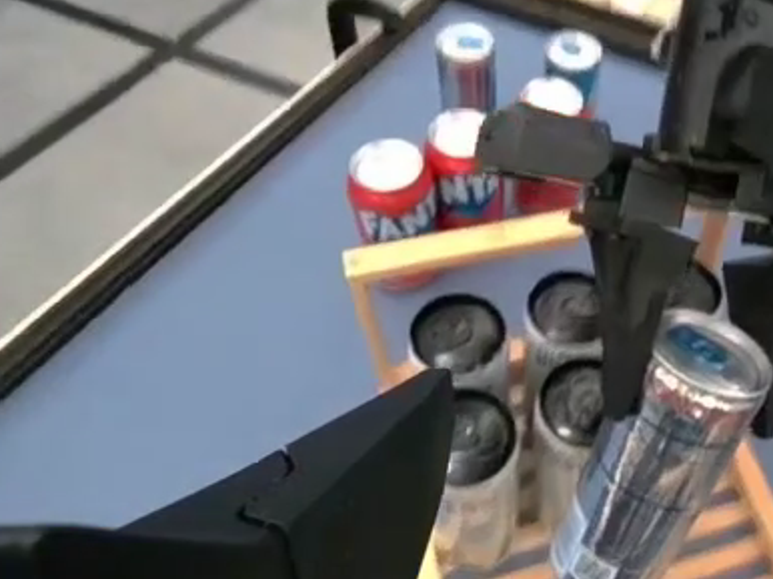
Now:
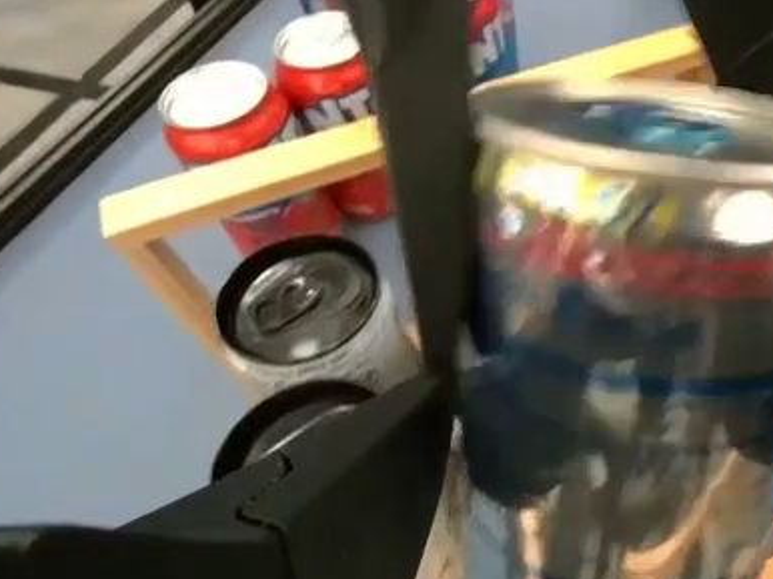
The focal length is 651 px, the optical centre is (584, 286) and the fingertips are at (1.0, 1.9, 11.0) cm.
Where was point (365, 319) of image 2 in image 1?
[495, 353]
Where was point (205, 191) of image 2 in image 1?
[403, 255]
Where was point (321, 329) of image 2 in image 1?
[470, 355]
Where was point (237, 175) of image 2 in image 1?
[422, 247]
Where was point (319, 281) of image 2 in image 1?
[471, 325]
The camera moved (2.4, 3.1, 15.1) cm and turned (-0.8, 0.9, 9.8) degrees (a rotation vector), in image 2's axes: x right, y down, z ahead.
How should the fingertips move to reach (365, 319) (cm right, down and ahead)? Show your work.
Same point in image 1: (495, 353)
Lens distortion: small
Corrected for the turn = (495, 353) rotated by (0.8, -0.9, -9.8) degrees = (497, 359)
Disparity in x = 497 - 365 = 132 px
Pixels from centre = 497 - 584 = -87 px
Depth = (focal length * move right - pixels from centre * move ahead) / disparity = (651 * 2.4 - (-87) * 15.1) / 132 = (1562.4 - (-1313.7)) / 132 = 2876.1 / 132 = 21.8 cm
Right of the camera = (x - centre x) * depth / focal length = (365 - 584) * 21.8 / 651 = -7.3 cm
Down from the camera = (y - centre y) * depth / focal length = (319 - 286) * 21.8 / 651 = 1.1 cm
Offset = (right, down, depth) - fingertips = (-7.3, 1.1, 21.8) - (1.0, 1.9, 11.0) = (-8.3, -0.8, 10.8) cm
Between the fingers? no
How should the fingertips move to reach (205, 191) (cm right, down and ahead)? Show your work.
Same point in image 1: (403, 255)
Lens distortion: small
Corrected for the turn = (403, 255) rotated by (0.8, -0.9, -9.8) degrees = (388, 278)
Disparity in x = 388 - 205 = 183 px
Pixels from centre = 388 - 584 = -196 px
Depth = (focal length * move right - pixels from centre * move ahead) / disparity = (651 * 2.4 - (-196) * 15.1) / 183 = (1562.4 - (-2959.6)) / 183 = 4522 / 183 = 24.7 cm
Right of the camera = (x - centre x) * depth / focal length = (205 - 584) * 24.7 / 651 = -14.4 cm
Down from the camera = (y - centre y) * depth / focal length = (191 - 286) * 24.7 / 651 = -3.6 cm
Offset = (right, down, depth) - fingertips = (-14.4, -3.6, 24.7) - (1.0, 1.9, 11.0) = (-15.4, -5.5, 13.7) cm
Between the fingers? no
